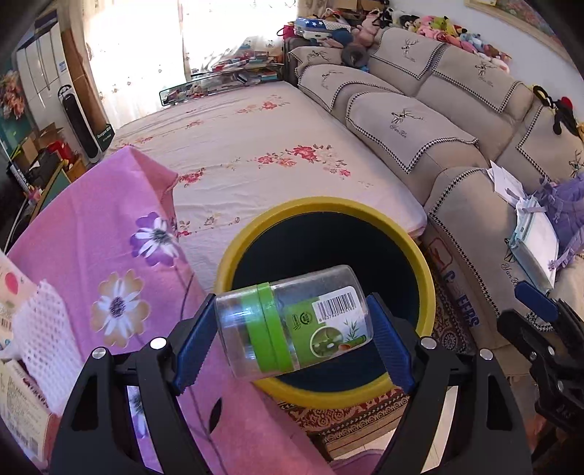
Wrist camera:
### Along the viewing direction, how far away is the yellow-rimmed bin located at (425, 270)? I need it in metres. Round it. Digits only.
0.22

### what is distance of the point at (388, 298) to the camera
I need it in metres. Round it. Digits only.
0.27

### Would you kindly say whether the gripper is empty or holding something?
Holding a clear container

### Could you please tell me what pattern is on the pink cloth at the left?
Flowers and small leafy sprigs

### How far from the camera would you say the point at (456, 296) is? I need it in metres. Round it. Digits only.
0.79

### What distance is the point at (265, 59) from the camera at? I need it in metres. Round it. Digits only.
1.79

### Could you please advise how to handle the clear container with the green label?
Grip it gently but securely around its sides so that it isn't crushed or dropped.

